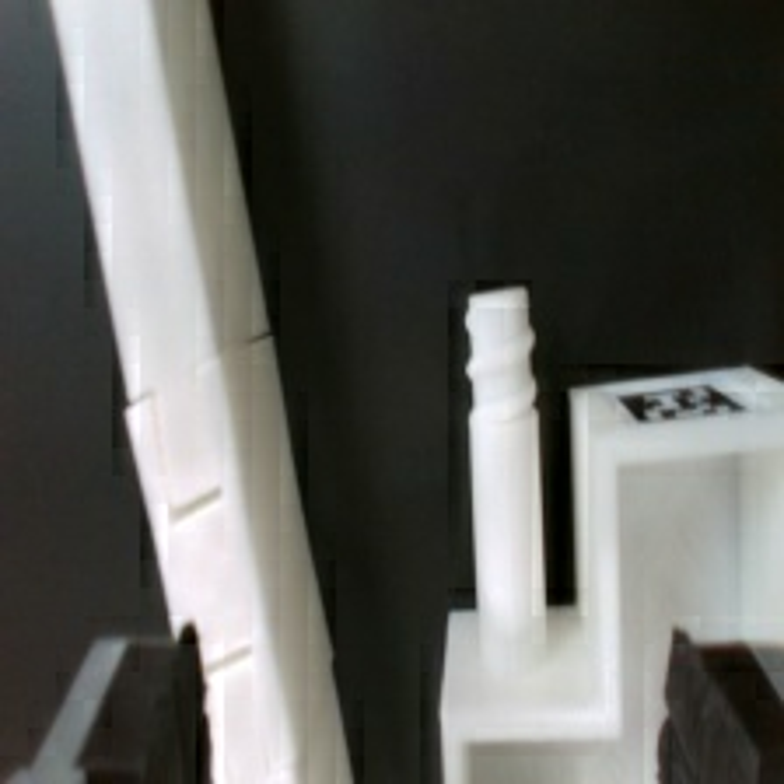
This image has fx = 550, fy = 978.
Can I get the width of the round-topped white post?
about 13 mm
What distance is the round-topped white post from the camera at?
about 114 mm
